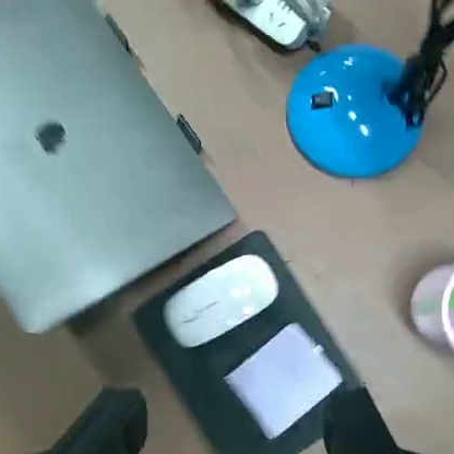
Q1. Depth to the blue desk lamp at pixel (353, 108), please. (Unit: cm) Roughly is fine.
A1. 42 centimeters

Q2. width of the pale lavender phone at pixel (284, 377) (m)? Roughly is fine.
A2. 0.09 meters

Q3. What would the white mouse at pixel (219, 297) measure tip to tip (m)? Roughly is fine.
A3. 0.11 meters

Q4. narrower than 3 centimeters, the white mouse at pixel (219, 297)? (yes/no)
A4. no

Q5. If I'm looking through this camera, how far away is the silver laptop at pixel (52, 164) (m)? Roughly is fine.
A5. 0.37 meters

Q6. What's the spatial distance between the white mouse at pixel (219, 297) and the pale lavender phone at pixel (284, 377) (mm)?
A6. 97 millimeters

